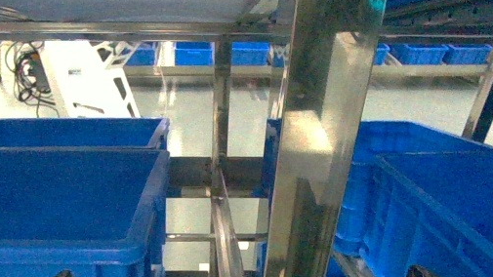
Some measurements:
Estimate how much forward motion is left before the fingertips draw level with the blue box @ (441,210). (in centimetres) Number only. 26.5
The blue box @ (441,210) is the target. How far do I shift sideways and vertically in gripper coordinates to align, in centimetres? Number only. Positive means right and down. [23.7, 16.0]
